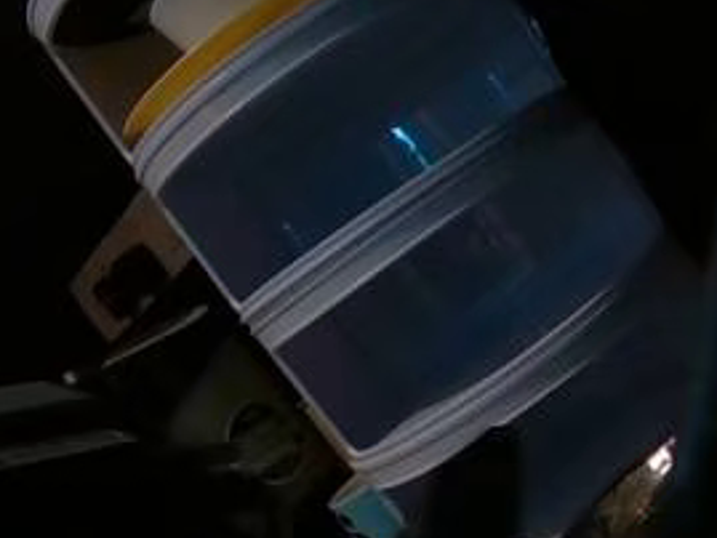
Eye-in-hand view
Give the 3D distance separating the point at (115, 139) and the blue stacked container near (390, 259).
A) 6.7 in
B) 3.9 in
A

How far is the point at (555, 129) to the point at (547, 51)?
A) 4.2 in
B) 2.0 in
B

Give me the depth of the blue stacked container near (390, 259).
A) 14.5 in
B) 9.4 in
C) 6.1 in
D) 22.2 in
D

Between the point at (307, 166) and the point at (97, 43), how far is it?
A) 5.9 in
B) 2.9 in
A

